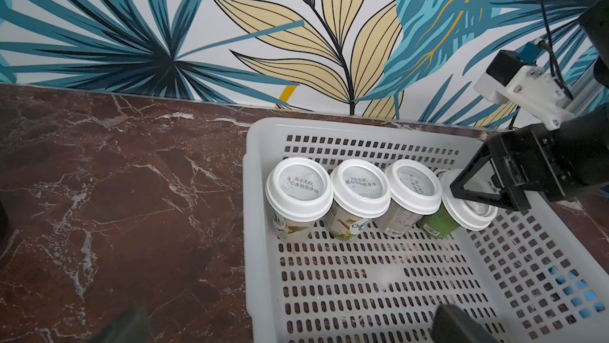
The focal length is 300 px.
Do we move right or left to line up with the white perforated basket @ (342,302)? Right
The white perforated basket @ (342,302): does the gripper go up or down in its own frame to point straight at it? Down
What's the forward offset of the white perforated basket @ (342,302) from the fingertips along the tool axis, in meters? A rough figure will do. Roughly 0.15 m
